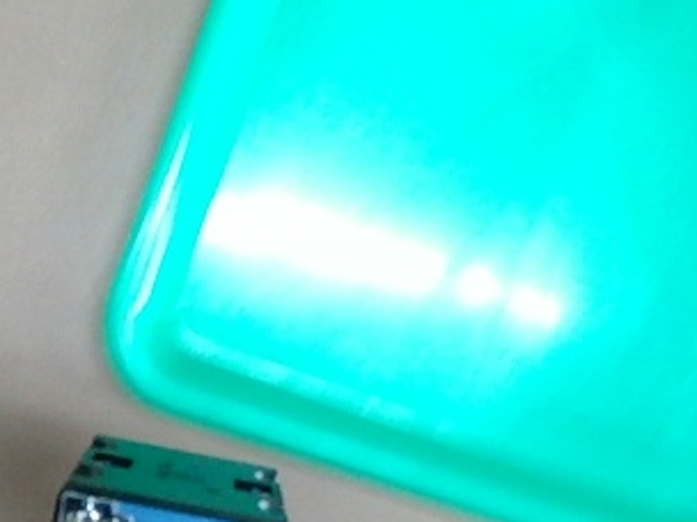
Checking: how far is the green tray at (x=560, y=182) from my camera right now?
32 cm

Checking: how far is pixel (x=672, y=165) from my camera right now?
33 cm

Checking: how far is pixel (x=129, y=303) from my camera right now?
27 cm

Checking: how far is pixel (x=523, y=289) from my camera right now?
32 cm

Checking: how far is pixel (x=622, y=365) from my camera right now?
32 cm

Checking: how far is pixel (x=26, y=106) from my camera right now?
29 cm

